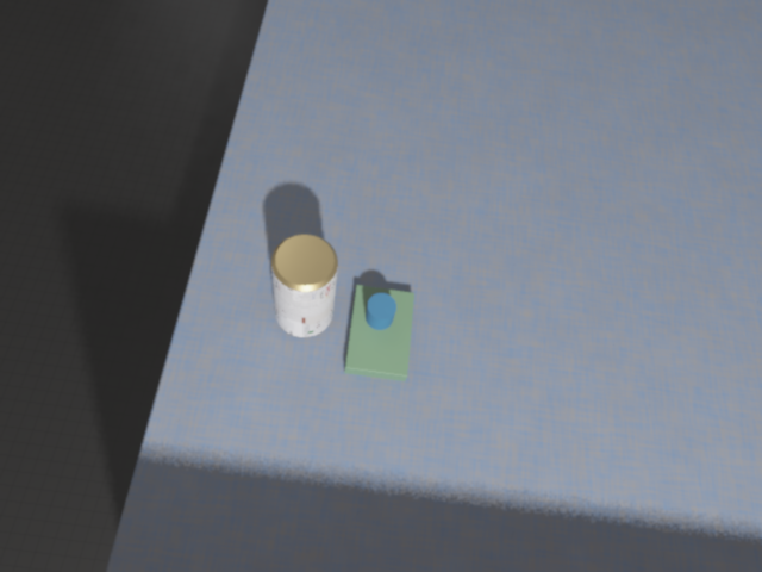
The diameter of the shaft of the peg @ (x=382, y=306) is 3.2cm.
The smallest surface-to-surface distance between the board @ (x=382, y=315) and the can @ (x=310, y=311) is 2.2cm.
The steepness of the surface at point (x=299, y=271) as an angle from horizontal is 0 deg.
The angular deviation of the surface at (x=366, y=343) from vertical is 90 deg.
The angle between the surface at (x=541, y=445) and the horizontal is 0 deg.
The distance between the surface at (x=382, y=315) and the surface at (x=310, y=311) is 8.3cm.
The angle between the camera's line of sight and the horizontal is 62 deg.
